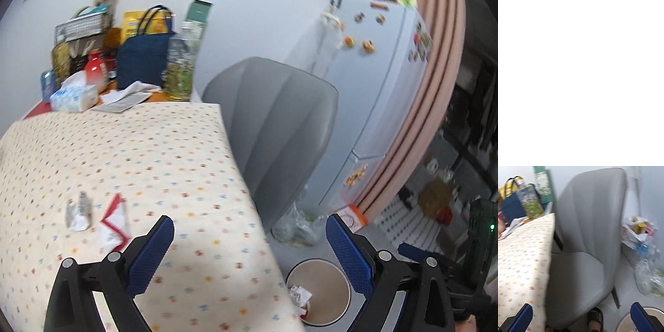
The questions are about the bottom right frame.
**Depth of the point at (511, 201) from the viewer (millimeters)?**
592 mm.

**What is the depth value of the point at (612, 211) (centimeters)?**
36.6 cm.

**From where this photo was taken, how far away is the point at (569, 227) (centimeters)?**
72.3 cm.

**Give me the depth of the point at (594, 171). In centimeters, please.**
53.5 cm.

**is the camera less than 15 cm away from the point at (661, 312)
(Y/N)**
N.

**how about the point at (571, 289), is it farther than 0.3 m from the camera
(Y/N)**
Y.

